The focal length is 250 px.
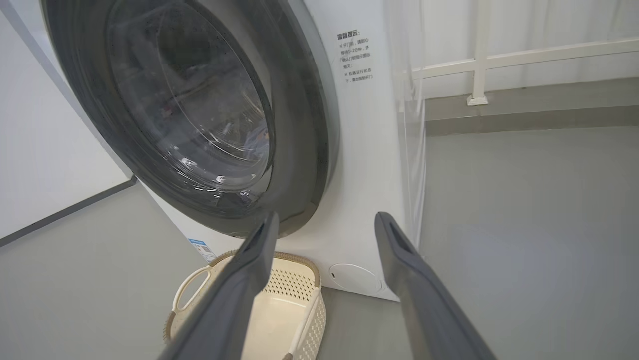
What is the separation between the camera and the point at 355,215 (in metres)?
0.365

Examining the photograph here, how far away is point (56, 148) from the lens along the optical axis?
3.818 feet

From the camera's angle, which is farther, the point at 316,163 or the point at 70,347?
the point at 70,347

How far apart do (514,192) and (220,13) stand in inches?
30.41

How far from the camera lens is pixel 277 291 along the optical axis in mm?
569

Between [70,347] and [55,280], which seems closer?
[70,347]

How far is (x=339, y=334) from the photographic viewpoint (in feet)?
1.542

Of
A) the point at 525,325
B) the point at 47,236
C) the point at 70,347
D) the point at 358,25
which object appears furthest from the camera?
the point at 47,236

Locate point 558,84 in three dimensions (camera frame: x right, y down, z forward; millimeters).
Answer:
(919, -364, 894)

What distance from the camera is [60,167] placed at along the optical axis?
1195 mm

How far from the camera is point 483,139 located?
0.894m

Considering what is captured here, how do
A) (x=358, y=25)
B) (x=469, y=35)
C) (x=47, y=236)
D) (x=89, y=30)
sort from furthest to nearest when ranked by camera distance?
(x=47, y=236), (x=469, y=35), (x=89, y=30), (x=358, y=25)

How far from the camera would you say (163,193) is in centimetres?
47.4

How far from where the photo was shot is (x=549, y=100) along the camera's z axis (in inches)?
33.13

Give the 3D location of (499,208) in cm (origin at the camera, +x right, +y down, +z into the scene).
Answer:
(46.2, 7.5, 61.4)

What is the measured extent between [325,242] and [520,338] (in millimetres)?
355

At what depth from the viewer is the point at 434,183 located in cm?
75.7

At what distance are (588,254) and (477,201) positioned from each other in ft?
0.793

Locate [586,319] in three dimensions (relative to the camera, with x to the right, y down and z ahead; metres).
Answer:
(0.441, 0.230, 0.373)

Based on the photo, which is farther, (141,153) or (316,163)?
(141,153)

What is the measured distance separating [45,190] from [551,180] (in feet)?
6.928

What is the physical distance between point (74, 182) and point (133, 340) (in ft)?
3.803

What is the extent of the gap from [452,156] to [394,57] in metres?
0.735
